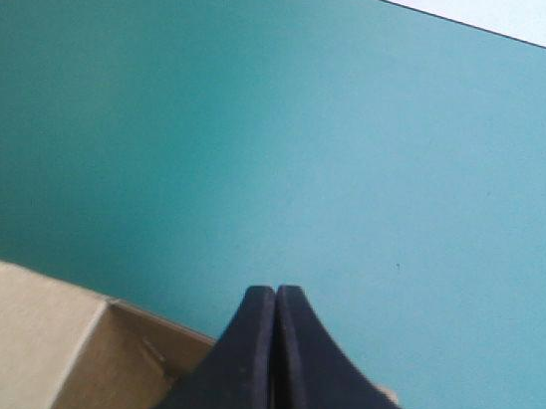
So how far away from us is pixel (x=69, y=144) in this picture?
~39.1 centimetres
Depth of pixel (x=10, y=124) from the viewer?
~39.8 centimetres
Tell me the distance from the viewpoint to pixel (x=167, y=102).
~40.0 centimetres
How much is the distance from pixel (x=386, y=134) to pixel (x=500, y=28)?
~13.7 centimetres
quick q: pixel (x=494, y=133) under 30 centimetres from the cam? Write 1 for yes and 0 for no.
0
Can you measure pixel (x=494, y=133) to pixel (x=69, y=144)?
~33.4 centimetres
